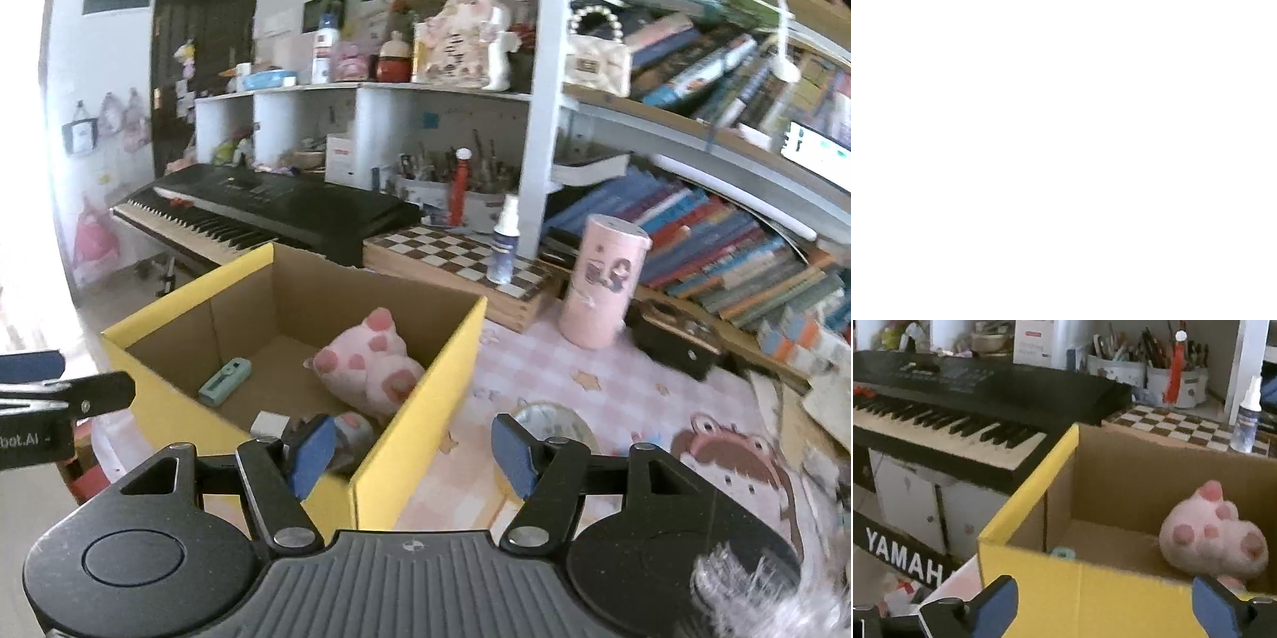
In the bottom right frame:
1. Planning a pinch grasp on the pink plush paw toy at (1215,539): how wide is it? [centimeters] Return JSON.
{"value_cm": 9.9}
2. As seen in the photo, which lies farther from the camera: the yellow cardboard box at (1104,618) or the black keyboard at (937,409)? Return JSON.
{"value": "black keyboard"}
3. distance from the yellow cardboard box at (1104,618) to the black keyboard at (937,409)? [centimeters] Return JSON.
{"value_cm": 60.8}
